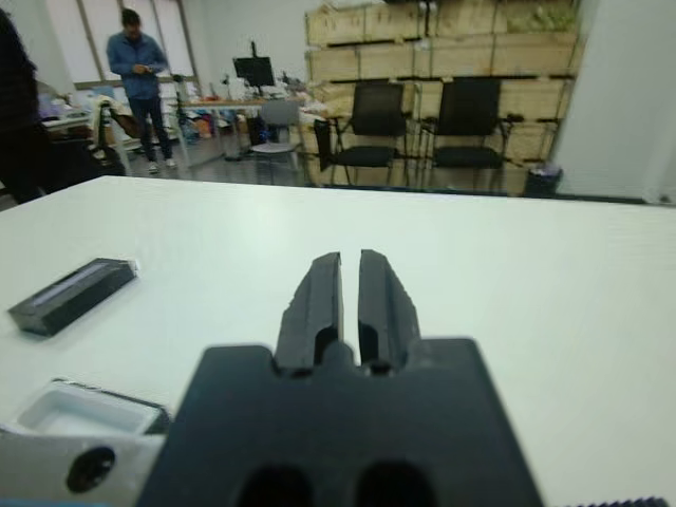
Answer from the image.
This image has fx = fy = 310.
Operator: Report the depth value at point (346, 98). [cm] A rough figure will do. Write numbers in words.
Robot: two hundred eighty-eight centimetres
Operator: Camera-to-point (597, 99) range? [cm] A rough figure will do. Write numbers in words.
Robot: two hundred ten centimetres
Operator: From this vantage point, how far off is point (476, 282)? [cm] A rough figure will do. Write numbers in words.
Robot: thirty-six centimetres
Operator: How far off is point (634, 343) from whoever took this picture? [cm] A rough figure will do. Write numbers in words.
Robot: twenty-seven centimetres
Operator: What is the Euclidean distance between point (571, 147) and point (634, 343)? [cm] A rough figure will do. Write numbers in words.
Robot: two hundred sixty centimetres
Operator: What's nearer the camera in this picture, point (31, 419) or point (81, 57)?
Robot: point (31, 419)
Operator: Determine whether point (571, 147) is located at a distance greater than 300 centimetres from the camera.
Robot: nope
